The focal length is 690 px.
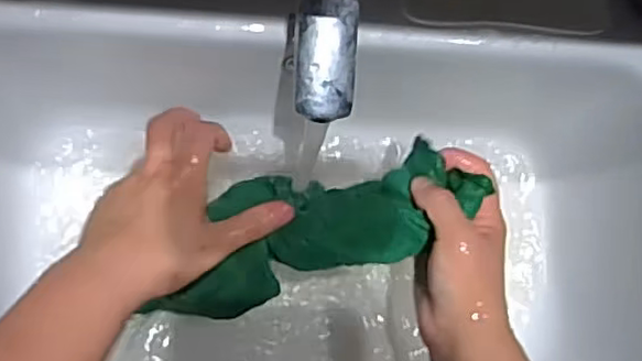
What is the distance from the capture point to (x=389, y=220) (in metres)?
0.446

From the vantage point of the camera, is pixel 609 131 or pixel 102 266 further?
pixel 609 131

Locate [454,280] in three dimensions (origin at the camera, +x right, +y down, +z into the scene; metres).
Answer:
(0.081, 0.060, 0.418)

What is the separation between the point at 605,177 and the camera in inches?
20.75

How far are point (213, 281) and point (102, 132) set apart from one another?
166 millimetres

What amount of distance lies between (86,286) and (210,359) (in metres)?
0.189

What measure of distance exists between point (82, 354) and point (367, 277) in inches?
10.55

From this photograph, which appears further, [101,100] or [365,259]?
[101,100]

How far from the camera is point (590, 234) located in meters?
0.537

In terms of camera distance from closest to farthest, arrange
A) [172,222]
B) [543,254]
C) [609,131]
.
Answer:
[172,222], [609,131], [543,254]

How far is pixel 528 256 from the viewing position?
583mm

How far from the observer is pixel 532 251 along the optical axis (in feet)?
1.908

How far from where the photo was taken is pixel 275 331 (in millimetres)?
565

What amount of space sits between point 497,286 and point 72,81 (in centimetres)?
34.5

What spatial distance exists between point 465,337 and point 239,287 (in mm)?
157

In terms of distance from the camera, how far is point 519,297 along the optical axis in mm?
581

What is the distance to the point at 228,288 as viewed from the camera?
1.565 feet

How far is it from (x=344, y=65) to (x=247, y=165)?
0.750 ft

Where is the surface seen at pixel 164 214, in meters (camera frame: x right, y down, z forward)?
(-0.095, 0.020, 0.425)

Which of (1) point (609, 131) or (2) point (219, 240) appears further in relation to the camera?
(1) point (609, 131)

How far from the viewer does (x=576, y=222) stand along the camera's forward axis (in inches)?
21.59

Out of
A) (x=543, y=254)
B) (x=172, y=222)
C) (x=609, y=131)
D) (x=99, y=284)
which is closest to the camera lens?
(x=99, y=284)

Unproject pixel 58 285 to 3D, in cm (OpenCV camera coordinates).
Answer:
(-14.4, 5.8, 38.6)
